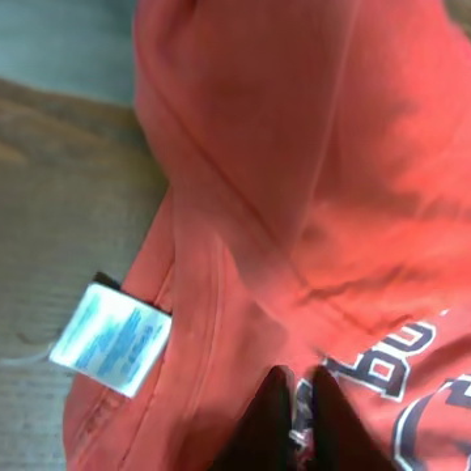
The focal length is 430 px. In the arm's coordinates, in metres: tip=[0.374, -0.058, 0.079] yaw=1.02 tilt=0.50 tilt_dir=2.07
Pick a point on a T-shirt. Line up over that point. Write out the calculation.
T-shirt: pixel (423, 236)
Where the gripper would land: (243, 312)
Error right in the picture: about 0.075 m
Error up in the picture: about 0.032 m
Picture right, in the arm's axes = (cos(yaw), sin(yaw)) = (cos(1.02), sin(1.02)) = (0.523, 0.852)
Picture up, in the arm's axes = (-sin(yaw), cos(yaw)) = (-0.852, 0.523)
Move = error right * picture right + error up * picture up = 0.075 * (0.523, 0.852) + 0.032 * (-0.852, 0.523) = (0.012, 0.081) m
Goal = tip + move = (0.374, -0.058) + (0.012, 0.081) = (0.386, 0.023) m
Distance to move = sqrt(0.012^2 + 0.081^2) = 0.082 m
Lined up already (within 0.02 m)? 0.082 >= 0.02, so no
